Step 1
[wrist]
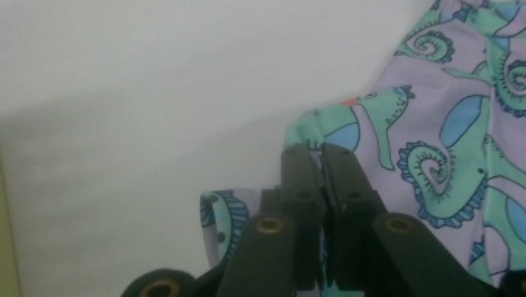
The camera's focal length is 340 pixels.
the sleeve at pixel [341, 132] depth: 0.155 m
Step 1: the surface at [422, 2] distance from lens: 0.223 m
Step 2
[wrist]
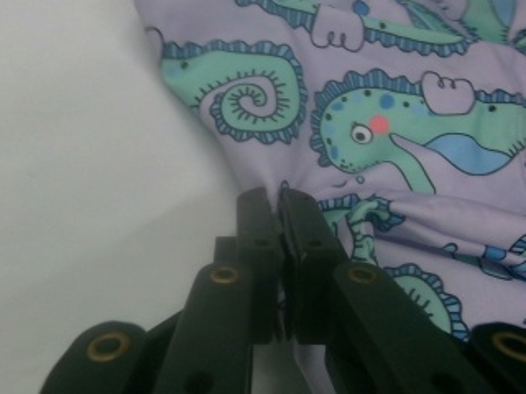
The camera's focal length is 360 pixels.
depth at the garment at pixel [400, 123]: 0.122 m
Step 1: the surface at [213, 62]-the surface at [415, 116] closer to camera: the surface at [415, 116]
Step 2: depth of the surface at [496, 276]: 0.098 m
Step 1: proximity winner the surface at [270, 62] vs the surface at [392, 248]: the surface at [392, 248]
